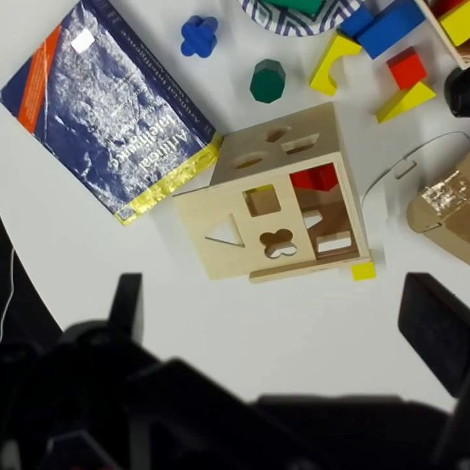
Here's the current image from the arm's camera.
width of the cube-shaped light-wood box in scene (centimeters)	19
depth to the cube-shaped light-wood box (centimeters)	53
d(the cube-shaped light-wood box near x=290, y=214, the round blue-and-white patterned bowl near x=295, y=27) (centimeters)	20
